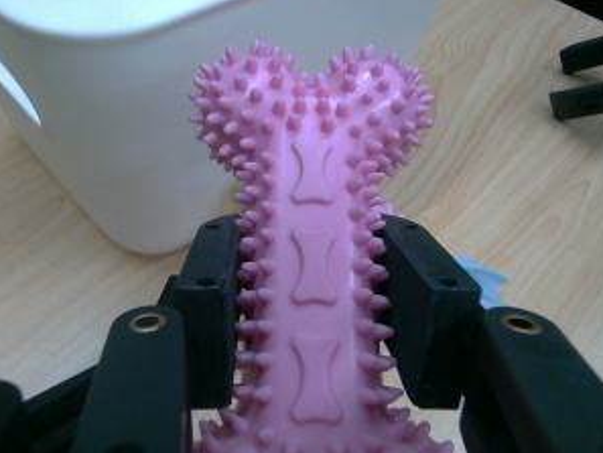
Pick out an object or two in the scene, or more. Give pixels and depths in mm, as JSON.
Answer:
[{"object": "spiky pink rubber bone", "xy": [311, 173], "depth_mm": 90}]

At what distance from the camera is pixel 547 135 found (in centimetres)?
35.8

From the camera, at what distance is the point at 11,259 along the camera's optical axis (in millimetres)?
233

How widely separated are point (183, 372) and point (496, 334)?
4.6 cm

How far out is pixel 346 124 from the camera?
96mm

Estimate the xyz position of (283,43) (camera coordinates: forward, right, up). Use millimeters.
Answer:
(177, -8, 73)

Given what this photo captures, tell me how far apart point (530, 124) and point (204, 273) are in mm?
357

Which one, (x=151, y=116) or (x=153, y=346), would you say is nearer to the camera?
(x=153, y=346)

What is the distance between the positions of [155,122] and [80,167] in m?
0.047

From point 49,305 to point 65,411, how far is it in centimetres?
19.0

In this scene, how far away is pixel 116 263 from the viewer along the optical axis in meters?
0.242

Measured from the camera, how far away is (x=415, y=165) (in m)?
0.320

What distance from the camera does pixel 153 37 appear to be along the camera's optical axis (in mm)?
129

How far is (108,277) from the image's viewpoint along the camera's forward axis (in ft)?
0.779

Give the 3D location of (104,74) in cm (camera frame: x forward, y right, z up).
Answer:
(13.3, -6.2, 4.8)

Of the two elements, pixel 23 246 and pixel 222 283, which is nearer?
pixel 222 283

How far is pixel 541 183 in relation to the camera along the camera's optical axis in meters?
0.327

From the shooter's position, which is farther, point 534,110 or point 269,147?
point 534,110
